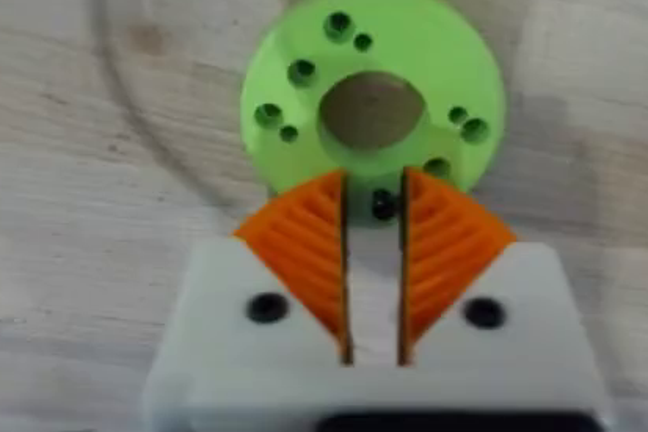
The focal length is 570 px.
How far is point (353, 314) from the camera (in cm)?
25.7
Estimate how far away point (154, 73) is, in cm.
20.4
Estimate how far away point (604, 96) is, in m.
0.209
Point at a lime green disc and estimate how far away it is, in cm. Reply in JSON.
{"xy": [372, 25], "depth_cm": 17.6}
